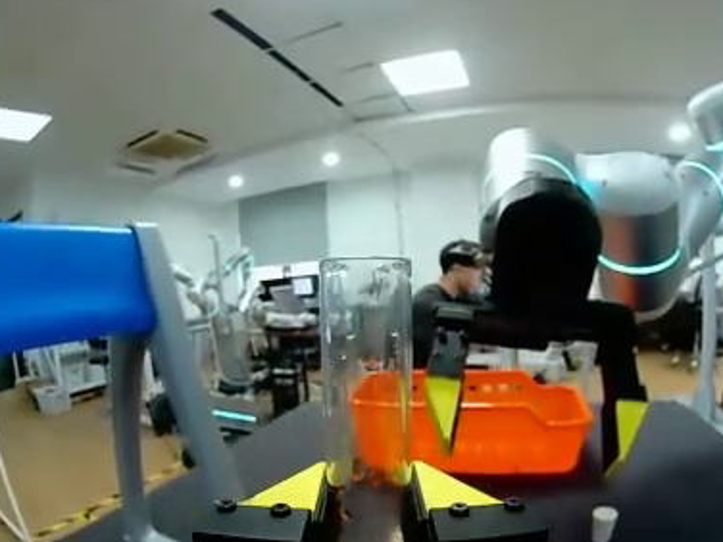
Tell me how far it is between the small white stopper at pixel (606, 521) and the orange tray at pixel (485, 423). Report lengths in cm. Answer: 17
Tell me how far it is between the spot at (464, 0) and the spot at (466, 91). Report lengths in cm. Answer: 136
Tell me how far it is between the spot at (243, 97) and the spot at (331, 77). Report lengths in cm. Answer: 76
